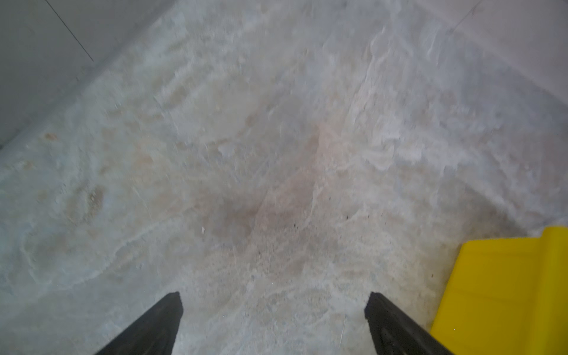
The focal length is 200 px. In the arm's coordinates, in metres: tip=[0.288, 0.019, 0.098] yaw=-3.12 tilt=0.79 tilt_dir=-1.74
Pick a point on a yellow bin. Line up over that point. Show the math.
Yellow bin: at (503, 306)
Spot straight below the gripper: (257, 276)
Gap right in the picture ≈ 0.189 m
Gap up in the picture ≈ -0.020 m
Picture right, in the arm's axes = (cos(yaw), sin(yaw)) = (cos(-3.12), sin(-3.12)) = (-1.000, -0.022)
Picture up, in the arm's axes = (-sin(yaw), cos(yaw)) = (0.022, -1.000)
Move = gap right × picture right + gap up × picture up = 0.189 × (-1.000, -0.022) + (-0.020) × (0.022, -1.000) = (-0.189, 0.016) m
New position = tip + move = (0.288, 0.019) + (-0.189, 0.016) = (0.099, 0.035) m
Length of the move = √((-0.189)² + 0.016²) = 0.190 m
Lined up to begin with (within 0.02 m)? 0.190 ≥ 0.02, so no
